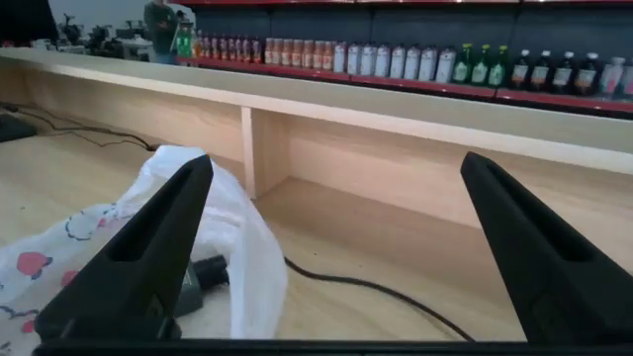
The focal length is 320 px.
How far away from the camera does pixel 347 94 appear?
45.6cm

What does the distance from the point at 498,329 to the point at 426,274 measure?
0.297ft

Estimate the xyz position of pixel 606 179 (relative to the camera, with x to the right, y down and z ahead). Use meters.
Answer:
(0.329, 0.004, 0.364)

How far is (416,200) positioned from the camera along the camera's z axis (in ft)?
1.629

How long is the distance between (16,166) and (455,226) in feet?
2.749

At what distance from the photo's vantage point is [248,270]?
0.275 metres

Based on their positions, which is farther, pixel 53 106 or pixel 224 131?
pixel 53 106

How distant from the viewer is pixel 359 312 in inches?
13.12

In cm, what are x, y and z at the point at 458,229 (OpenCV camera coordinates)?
(20.8, 7.8, 47.0)

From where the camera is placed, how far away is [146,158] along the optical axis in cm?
71.0

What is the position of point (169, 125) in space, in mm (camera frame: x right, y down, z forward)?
(-335, -118, 746)

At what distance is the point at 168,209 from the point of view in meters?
0.092

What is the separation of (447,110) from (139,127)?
0.726 m

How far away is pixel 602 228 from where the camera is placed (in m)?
0.386

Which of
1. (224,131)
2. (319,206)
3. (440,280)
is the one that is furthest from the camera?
(224,131)

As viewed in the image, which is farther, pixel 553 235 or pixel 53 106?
pixel 53 106

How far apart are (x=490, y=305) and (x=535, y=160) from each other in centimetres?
18.2

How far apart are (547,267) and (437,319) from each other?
11.42 inches

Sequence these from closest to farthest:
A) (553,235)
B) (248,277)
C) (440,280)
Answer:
(553,235) → (248,277) → (440,280)

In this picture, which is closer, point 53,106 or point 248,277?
point 248,277

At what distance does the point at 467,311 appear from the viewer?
0.339 m

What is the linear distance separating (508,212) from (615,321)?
34 mm

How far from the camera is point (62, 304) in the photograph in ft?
0.208
